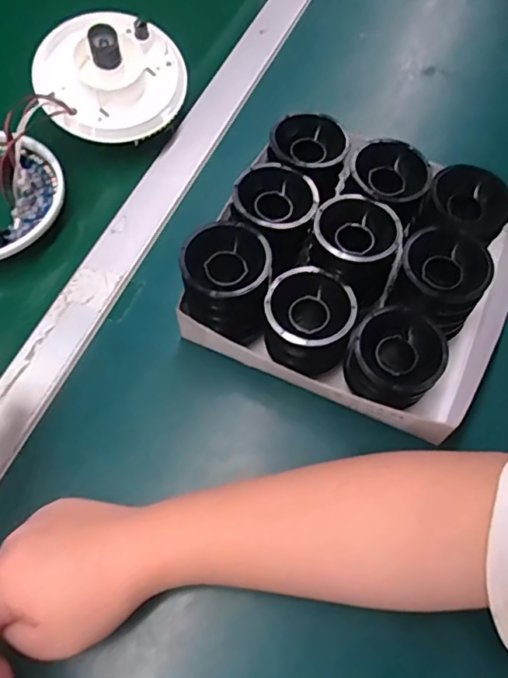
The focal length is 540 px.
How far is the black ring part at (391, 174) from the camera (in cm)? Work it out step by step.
Edge pixels: (351, 170), (430, 171)
Actual size ~ 5.7 cm
Size in pixels = sqrt((430 - 351)**2 + (171 - 170)**2) = 79 px
Depth = focal length * actual size / size in pixels = 540 * 5.7 / 79 = 39.0 cm
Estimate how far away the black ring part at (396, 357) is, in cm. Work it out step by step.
Edge pixels: (414, 310), (378, 403)
Actual size ~ 6.4 cm
Size in pixels = sqrt((414 - 378)**2 + (403 - 310)**2) = 100 px
Depth = focal length * actual size / size in pixels = 540 * 6.4 / 100 = 34.6 cm
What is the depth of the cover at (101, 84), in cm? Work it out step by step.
Edge pixels: (31, 76), (187, 76)
Actual size ~ 13.2 cm
Size in pixels = 187 - 31 = 156 px
Depth = focal length * actual size / size in pixels = 540 * 13.2 / 156 = 45.7 cm
